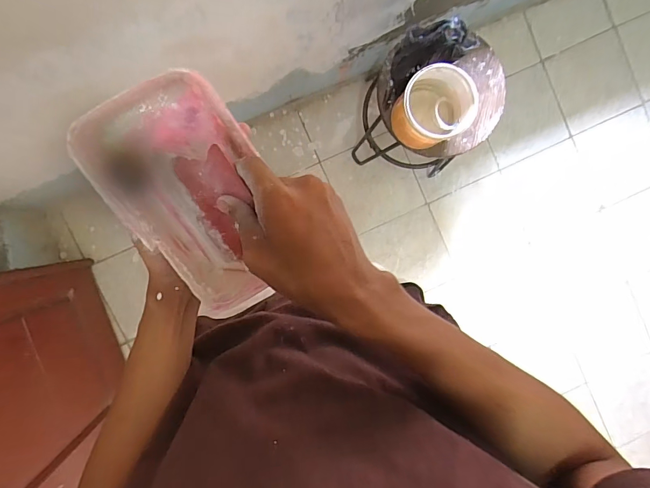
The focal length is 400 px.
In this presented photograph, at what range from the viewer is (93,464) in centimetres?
33.9

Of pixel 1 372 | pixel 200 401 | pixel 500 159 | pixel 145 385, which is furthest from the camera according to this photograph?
pixel 500 159

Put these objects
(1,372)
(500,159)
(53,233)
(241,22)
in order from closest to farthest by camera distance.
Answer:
(241,22)
(1,372)
(53,233)
(500,159)

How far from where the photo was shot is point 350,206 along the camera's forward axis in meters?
1.490

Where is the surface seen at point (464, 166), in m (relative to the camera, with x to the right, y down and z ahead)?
(0.518, -0.290, 1.507)

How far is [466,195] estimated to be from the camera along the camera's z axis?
5.056 feet

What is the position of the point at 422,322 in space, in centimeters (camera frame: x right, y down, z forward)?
(7.3, 6.0, 30.6)

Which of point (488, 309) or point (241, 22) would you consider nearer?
point (241, 22)

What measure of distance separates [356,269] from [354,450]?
119mm

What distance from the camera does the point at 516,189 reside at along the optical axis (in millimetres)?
1584

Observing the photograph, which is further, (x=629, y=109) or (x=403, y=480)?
(x=629, y=109)

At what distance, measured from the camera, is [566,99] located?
155.2 cm

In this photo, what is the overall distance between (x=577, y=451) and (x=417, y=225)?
1.227 m

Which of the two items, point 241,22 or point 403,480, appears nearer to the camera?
point 403,480

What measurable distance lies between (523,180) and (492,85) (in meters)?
0.637

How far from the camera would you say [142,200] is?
0.367 metres

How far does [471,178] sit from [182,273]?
1395 millimetres

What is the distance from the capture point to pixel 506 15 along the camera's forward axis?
60.94 inches

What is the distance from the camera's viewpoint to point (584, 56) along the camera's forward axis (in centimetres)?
153.3

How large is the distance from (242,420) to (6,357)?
0.953m

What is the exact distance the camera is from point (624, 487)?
0.255 meters

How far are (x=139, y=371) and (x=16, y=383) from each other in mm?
819

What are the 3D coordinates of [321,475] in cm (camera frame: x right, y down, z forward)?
(-0.2, 13.9, 24.3)
